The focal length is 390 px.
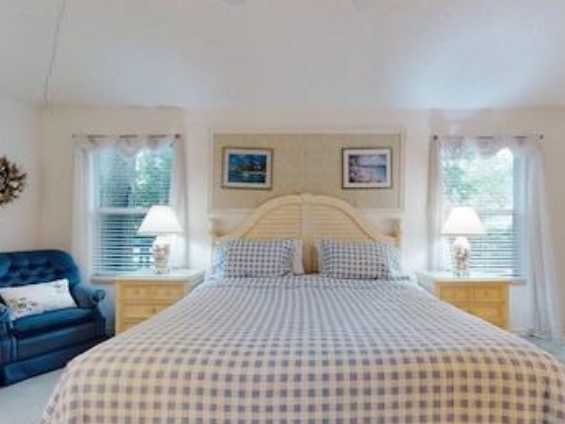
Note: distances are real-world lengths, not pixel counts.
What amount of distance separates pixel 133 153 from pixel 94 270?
1.25 meters

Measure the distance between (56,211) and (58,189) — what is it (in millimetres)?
215

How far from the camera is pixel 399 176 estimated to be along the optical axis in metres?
3.79

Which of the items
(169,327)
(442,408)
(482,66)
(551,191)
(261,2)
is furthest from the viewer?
(551,191)

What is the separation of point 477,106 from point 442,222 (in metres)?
1.18

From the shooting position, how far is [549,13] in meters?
2.58

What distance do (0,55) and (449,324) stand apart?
3651 millimetres

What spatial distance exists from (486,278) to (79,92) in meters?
4.03

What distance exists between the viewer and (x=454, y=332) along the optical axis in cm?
157

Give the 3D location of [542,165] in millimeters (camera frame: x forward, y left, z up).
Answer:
(3681, -2589, 455)

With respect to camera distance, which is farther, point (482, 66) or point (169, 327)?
point (482, 66)

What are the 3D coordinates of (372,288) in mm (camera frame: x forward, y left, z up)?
(2765, -663, -559)

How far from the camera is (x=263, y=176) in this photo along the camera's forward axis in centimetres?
388

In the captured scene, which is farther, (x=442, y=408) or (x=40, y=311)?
(x=40, y=311)

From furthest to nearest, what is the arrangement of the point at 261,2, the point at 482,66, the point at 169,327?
the point at 482,66, the point at 261,2, the point at 169,327

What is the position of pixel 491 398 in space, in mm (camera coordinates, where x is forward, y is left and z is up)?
(1296, -737, -654)

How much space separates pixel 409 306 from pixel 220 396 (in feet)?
4.01

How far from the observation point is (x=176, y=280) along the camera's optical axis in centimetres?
335

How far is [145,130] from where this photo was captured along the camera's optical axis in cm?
401

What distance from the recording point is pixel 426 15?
8.65 feet

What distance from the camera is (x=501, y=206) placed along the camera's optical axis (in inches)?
150

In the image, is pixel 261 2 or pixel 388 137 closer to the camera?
pixel 261 2

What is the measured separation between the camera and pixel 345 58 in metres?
3.11
